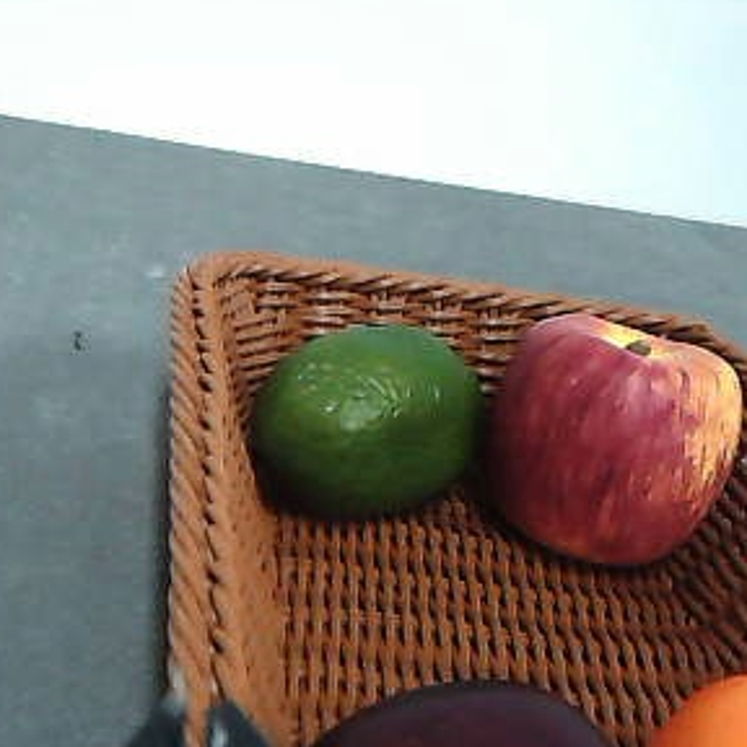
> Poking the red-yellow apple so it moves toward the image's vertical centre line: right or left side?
Right
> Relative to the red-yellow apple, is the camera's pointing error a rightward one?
No
